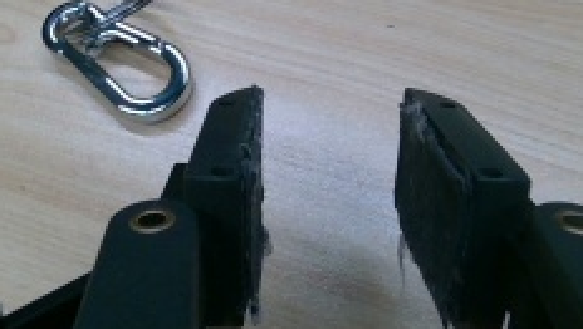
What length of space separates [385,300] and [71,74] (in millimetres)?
103

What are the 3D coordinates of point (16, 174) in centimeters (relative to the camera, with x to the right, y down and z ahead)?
(-6.9, 0.2, 13.7)

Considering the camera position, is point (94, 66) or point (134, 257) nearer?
point (134, 257)

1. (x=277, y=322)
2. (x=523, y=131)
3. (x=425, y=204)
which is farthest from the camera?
(x=523, y=131)

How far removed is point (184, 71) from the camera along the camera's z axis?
14.7 centimetres

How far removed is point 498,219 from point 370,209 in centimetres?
5.9

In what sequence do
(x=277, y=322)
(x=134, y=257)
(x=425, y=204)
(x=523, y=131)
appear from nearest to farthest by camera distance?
(x=134, y=257), (x=425, y=204), (x=277, y=322), (x=523, y=131)

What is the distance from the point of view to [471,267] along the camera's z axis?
0.077m

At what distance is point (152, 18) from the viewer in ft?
0.525

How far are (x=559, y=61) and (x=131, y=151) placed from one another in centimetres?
12.0

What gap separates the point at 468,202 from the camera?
0.073m

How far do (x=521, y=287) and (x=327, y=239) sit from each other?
0.060 metres

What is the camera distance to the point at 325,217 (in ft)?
0.433

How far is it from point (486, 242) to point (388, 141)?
0.222 ft

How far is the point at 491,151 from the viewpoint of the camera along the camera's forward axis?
78 millimetres

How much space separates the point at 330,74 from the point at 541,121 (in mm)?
57

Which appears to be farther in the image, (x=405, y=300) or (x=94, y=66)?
(x=94, y=66)

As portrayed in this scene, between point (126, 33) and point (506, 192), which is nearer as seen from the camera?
point (506, 192)

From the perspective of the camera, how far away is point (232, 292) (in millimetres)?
80

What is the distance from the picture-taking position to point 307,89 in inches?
5.85

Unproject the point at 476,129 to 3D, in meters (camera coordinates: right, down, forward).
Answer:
(0.029, -0.006, 0.085)

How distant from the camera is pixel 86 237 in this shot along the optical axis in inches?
5.11

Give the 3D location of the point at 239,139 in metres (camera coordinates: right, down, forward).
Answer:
(-0.008, -0.004, 0.083)
